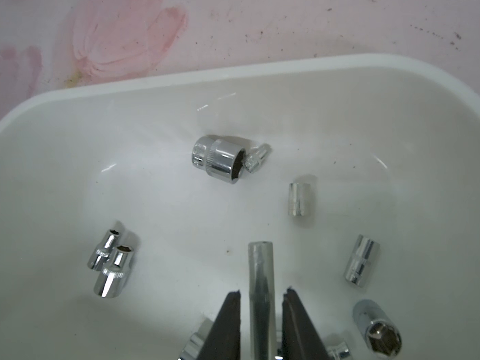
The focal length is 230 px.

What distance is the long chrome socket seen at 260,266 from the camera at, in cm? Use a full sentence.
From where the picture was taken, the long chrome socket seen at 260,266 is about 8.3 cm away.

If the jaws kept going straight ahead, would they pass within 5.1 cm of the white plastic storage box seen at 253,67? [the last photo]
No.

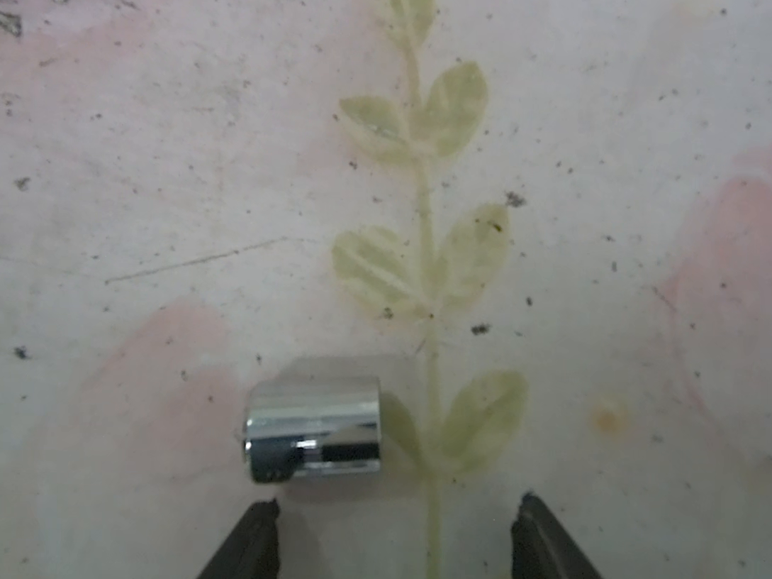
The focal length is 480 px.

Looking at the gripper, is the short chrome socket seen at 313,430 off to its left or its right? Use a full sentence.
In the photo, the short chrome socket seen at 313,430 is found to the left of the gripper.

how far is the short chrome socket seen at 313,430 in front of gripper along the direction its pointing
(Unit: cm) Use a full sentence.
Along where the gripper points, the separation between its tips and the short chrome socket seen at 313,430 is 0.8 cm.

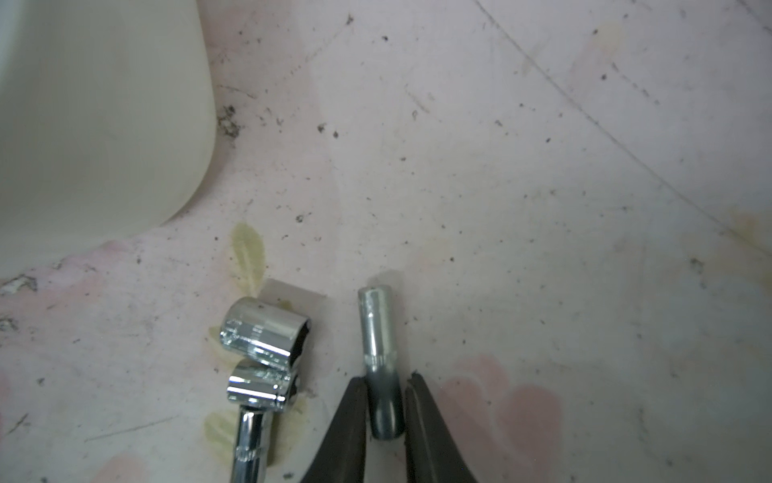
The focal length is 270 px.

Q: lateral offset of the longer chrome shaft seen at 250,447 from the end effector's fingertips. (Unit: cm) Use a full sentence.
The off-center distance of the longer chrome shaft seen at 250,447 from the gripper centerline is 4.6 cm left.

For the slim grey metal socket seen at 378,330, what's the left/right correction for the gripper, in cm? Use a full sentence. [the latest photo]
The sideways correction needed to align the end effector with the slim grey metal socket seen at 378,330 is 0.2 cm left.

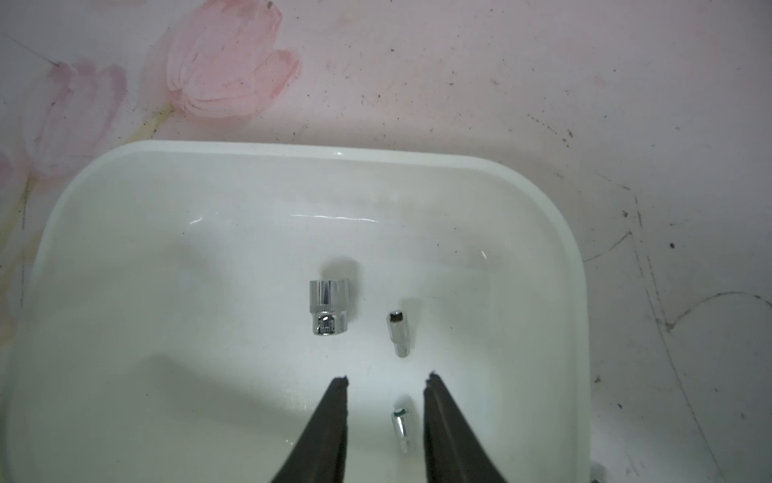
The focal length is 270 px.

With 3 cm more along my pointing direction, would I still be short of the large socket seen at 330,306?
Yes.

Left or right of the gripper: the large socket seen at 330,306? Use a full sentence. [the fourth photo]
To bring the tool in line with the large socket seen at 330,306, nudge it left.

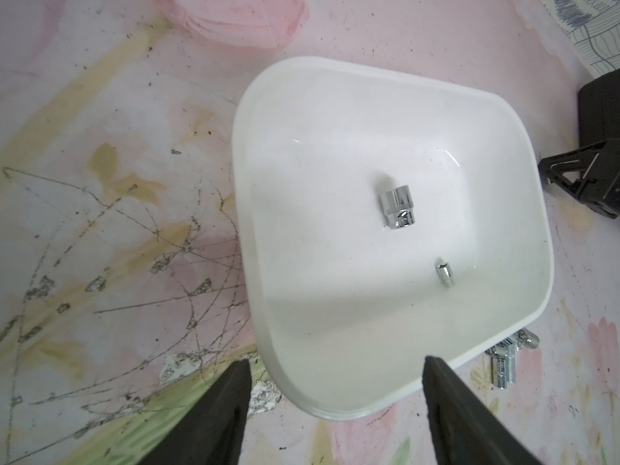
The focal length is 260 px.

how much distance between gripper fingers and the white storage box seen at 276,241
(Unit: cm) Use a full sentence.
Distance from the claw tips to the white storage box seen at 276,241 is estimated at 9.8 cm.

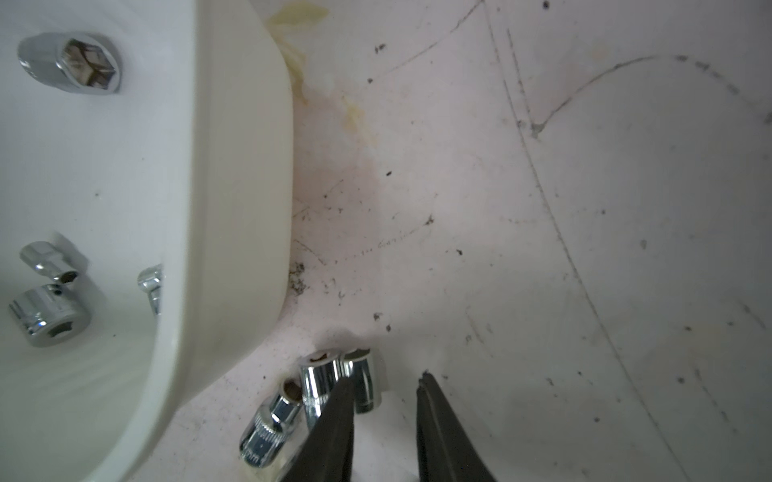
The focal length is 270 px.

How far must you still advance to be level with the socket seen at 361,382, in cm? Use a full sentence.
The approach depth from the fingertips to the socket seen at 361,382 is about 0.6 cm.

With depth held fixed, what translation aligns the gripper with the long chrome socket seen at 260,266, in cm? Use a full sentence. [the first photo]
Aligning the claw with the long chrome socket seen at 260,266 in the gripper's own frame takes 0.0 cm right and 2.2 cm up.

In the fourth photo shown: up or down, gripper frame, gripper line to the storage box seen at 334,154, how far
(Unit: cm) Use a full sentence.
In the eye-in-hand camera, the up/down gap between the gripper's aim and the storage box seen at 334,154 is 6.4 cm up.

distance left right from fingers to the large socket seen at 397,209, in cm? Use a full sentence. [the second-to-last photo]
To line the gripper up with the large socket seen at 397,209, it needs to move 4.9 cm right.

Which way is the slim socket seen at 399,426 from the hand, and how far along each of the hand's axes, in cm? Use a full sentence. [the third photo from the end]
The hand-frame displacement from the fingertips to the slim socket seen at 399,426 is 1.0 cm right, 7.4 cm down and 3.2 cm forward.

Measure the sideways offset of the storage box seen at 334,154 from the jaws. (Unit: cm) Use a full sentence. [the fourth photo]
Compared with the fingertips, the storage box seen at 334,154 sits off to the side by 2.3 cm left.

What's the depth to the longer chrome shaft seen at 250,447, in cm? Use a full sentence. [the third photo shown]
The camera is separated from the longer chrome shaft seen at 250,447 by 9.2 cm.

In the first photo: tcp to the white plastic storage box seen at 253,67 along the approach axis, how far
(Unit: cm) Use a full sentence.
Along where the gripper points, the separation between its tips and the white plastic storage box seen at 253,67 is 4.5 cm.

